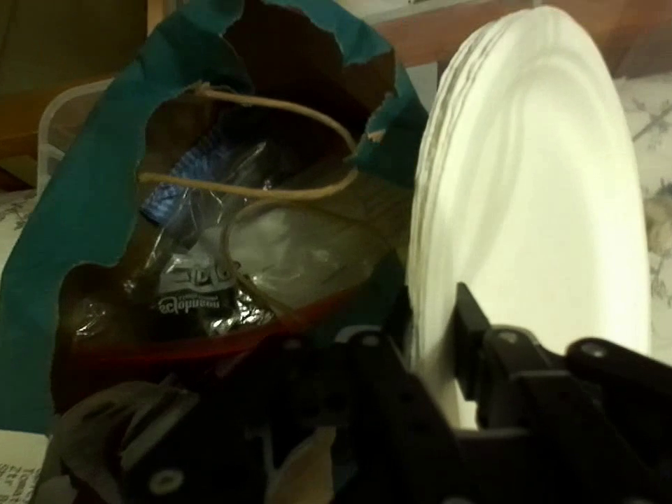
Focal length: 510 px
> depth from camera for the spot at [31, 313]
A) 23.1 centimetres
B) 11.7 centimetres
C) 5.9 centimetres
A
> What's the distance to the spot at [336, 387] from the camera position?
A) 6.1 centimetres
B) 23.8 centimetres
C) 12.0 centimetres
C
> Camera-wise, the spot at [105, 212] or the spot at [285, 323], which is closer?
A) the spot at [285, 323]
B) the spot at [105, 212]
B
